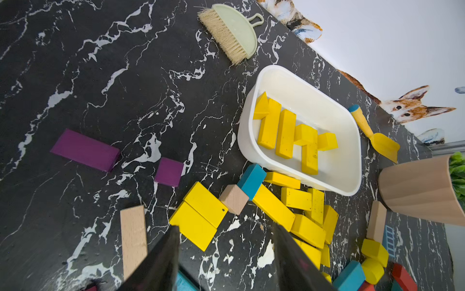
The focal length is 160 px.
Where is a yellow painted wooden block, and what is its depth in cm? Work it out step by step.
Location: (265, 200)
Edges: (267, 215), (281, 201)
Span in pixels = sqrt((281 - 267)^2 + (215 - 201)^2) = 20 px
Actual span ≈ 3.2 cm
Depth = focal length * actual span / span in pixels = 160 * 3.2 / 20 = 25.6 cm
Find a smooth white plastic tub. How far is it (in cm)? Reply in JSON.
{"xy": [320, 112], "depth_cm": 34.0}
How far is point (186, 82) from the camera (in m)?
0.276
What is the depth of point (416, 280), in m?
0.391
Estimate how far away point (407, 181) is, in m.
0.352
